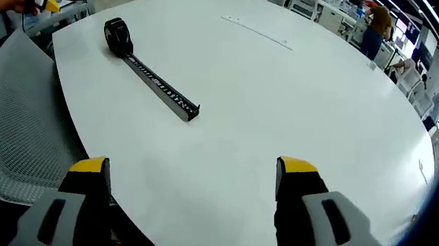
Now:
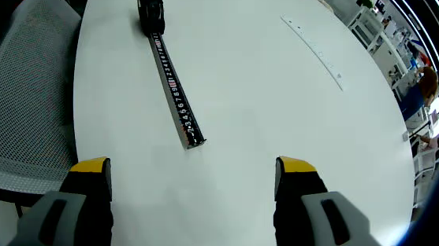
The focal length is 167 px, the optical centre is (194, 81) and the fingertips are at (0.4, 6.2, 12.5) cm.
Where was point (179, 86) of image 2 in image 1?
[162, 81]
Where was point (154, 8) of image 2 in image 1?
[122, 30]
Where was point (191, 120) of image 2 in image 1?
[181, 99]
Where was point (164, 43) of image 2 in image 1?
[137, 58]
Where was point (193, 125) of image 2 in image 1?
[184, 101]
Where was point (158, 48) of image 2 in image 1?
[133, 62]
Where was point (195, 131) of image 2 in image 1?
[187, 105]
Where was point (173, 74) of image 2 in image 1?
[154, 75]
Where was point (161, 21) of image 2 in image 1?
[129, 42]
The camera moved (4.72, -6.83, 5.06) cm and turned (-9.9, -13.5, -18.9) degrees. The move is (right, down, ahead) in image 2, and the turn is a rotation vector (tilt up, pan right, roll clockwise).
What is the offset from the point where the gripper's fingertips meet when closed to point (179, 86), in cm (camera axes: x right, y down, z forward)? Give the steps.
Match in image 1: (162, 81)
Lens distortion: small
Without the rotation = (162, 81) rotated by (9.9, 13.5, 18.9) degrees = (207, 48)
Parallax in y = 48 - 86 = -38 px
Pixels from centre = 48 - 81 = -33 px
Depth = (focal length * move down - pixels from centre * move ahead) / parallax = (167 * (-6.83) - (-33) * 5.06) / (-38) = (-1140.61 - (-166.98)) / (-38) = -973.63 / (-38) = 25.6 cm
Right of the camera = (x - centre x) * depth / focal length = (179 - 194) * 25.6 / 167 = -2.3 cm
Down from the camera = (y - centre y) * depth / focal length = (86 - 81) * 25.6 / 167 = 0.8 cm
From the fingertips = (right, down, depth) - fingertips = (-2.3, 0.8, 25.6) - (0.4, 6.2, 12.5) = (-2.7, -5.4, 13.1) cm
Would closing now pinch that exact spot? no
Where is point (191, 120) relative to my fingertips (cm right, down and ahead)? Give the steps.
Match in image 1: (181, 99)
Lens distortion: small
Without the rotation = (181, 99) rotated by (9.9, 13.5, 18.9) degrees = (220, 72)
Parallax in y = 72 - 120 = -48 px
Pixels from centre = 72 - 81 = -9 px
Depth = (focal length * move down - pixels from centre * move ahead) / parallax = (167 * (-6.83) - (-9) * 5.06) / (-48) = (-1140.61 - (-45.54)) / (-48) = -1095.07 / (-48) = 22.8 cm
Right of the camera = (x - centre x) * depth / focal length = (191 - 194) * 22.8 / 167 = -0.4 cm
Down from the camera = (y - centre y) * depth / focal length = (120 - 81) * 22.8 / 167 = 5.3 cm
From the fingertips = (right, down, depth) - fingertips = (-0.4, 5.3, 22.8) - (0.4, 6.2, 12.5) = (-0.8, -0.9, 10.3) cm
Would closing now pinch that exact spot? no
